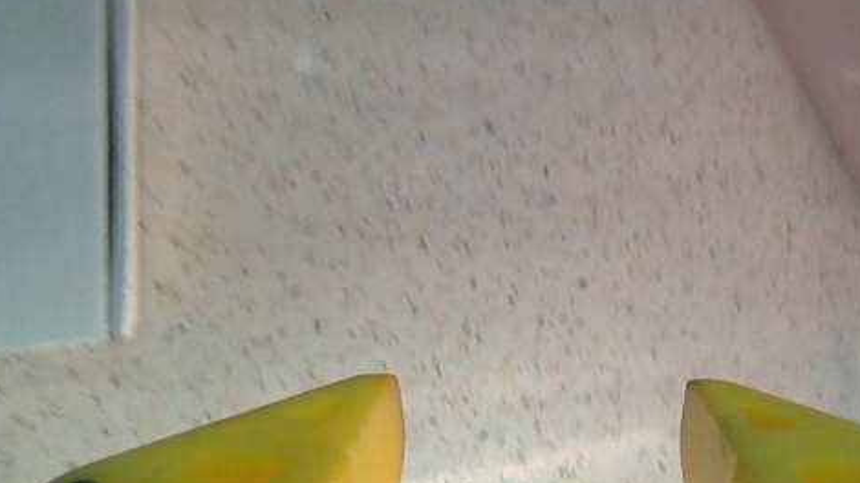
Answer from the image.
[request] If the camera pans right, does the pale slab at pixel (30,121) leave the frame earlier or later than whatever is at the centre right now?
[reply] Earlier
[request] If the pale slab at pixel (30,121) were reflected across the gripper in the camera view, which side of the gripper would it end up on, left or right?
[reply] Right
